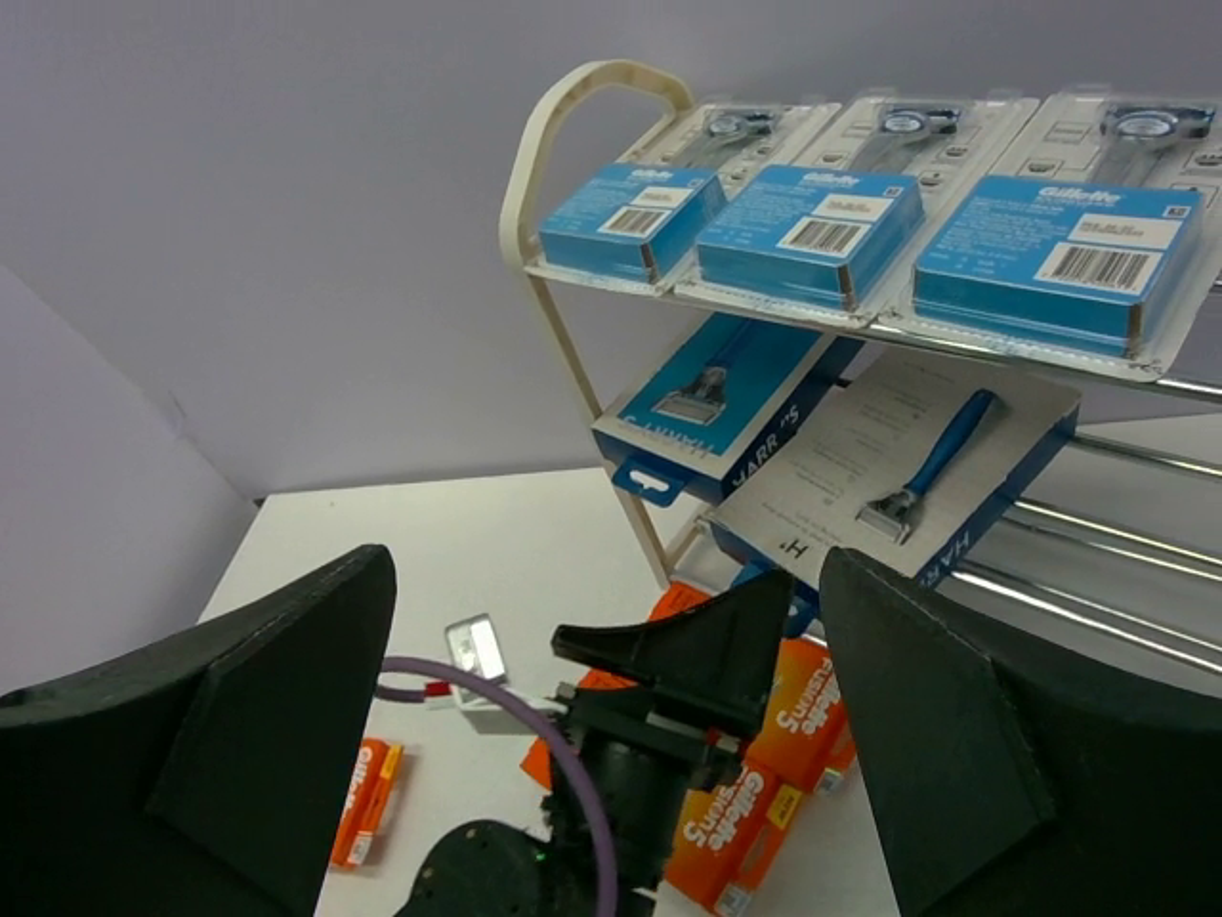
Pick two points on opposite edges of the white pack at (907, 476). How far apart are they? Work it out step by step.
Physical size ~ 12.2 cm
Opposite edges: (826, 398), (975, 541)
Size in pixels = sqrt((975 - 826)**2 + (541 - 398)**2) = 207 px
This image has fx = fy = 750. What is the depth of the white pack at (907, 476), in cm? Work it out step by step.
Distance from the camera = focal length * physical size / size in pixels = 750 * 12.2 / 207 = 44.2 cm
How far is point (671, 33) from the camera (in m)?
0.484
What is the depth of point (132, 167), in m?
0.626
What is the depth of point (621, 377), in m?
0.721
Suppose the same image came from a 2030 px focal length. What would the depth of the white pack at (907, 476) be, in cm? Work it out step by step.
Distance from the camera = focal length * physical size / size in pixels = 2030 * 12.2 / 207 = 119.6 cm
